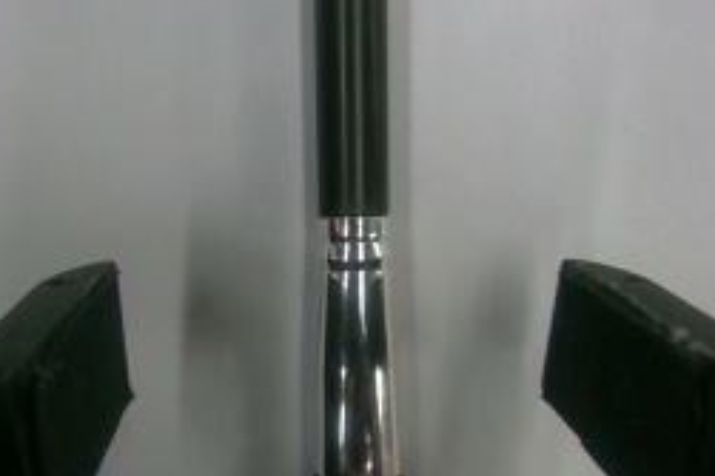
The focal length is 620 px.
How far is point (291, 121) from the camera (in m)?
0.108
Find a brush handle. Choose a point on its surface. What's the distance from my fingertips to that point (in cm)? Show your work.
Where the fingertips would meet: at (341, 355), depth ≈ 11.2 cm
Brush handle: at (340, 72), depth ≈ 9.9 cm
Forward = object depth - fingertip depth = 9.9 - 11.2 = -1.3 cm
Right of the fingertips ≈ -0.1 cm
Down from the fingertips ≈ -4.6 cm
Total distance = √(forward² + right² + down²) = √((-1.3)² + (-0.1)² + (-4.6)²) = 4.8 cm
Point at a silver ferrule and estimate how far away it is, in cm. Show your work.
Location: (354, 337)
Edge pixels: (323, 352), (388, 349)
Apparent size = √((388 - 323)² + (352 - 349)²) = 65 px
Real size ≈ 1.1 cm
Distance from the camera = focal length × real size / apparent size = 620 × 1.1 / 65 = 10.5 cm
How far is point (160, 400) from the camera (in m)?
0.117
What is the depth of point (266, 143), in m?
0.109
